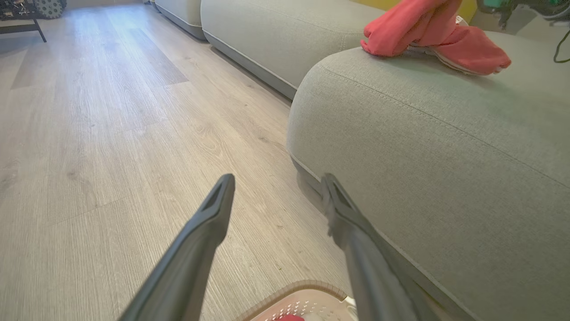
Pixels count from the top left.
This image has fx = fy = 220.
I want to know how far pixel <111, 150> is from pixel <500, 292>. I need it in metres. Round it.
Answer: 0.95 m
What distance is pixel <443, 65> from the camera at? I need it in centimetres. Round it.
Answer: 37 cm
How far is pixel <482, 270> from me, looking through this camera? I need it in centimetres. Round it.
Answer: 28 cm
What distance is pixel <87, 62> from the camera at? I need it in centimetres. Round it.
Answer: 117 cm
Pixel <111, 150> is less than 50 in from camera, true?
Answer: yes
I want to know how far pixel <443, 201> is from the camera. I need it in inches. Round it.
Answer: 11 in
